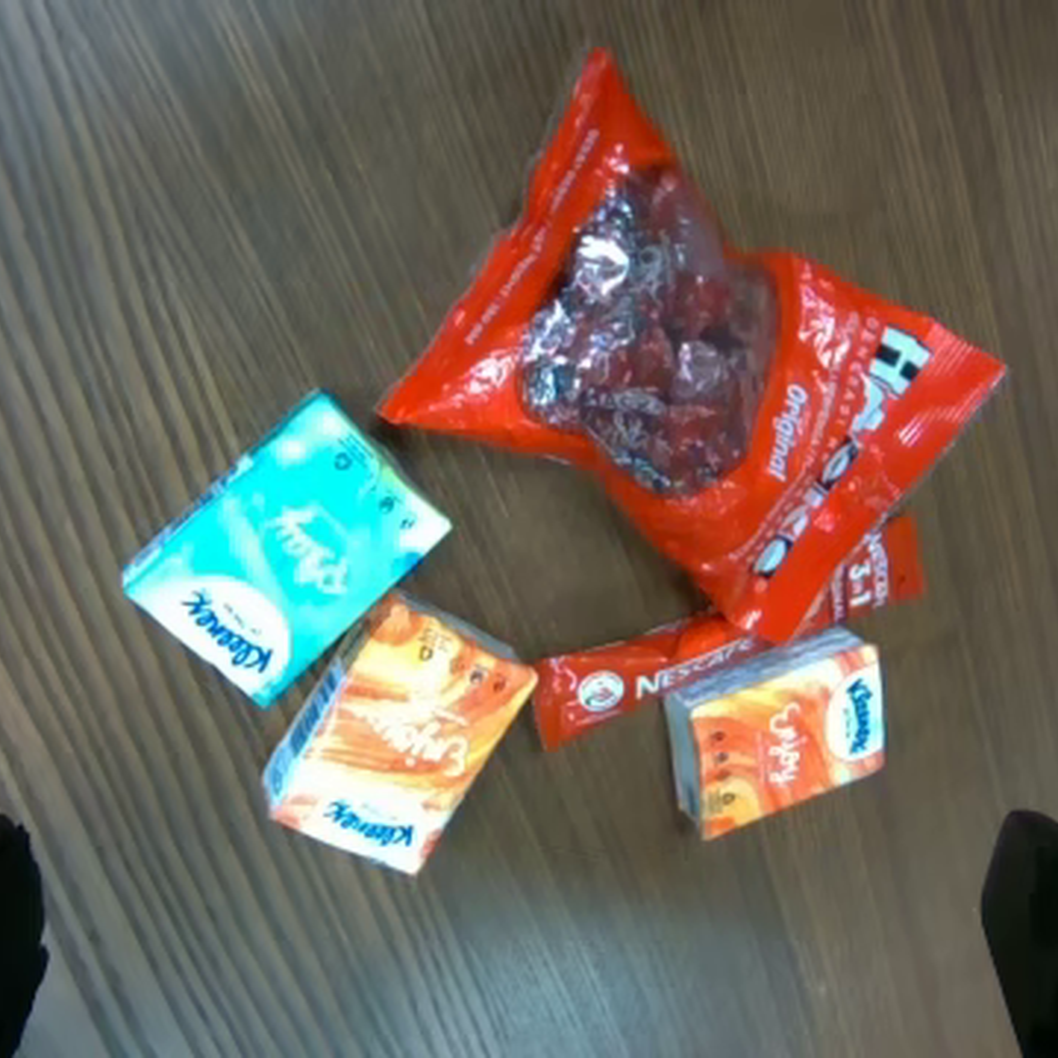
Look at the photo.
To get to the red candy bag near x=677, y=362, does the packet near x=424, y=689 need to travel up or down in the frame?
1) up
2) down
1
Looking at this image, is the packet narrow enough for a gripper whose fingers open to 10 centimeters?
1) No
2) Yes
2
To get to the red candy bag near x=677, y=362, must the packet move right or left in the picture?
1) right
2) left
1
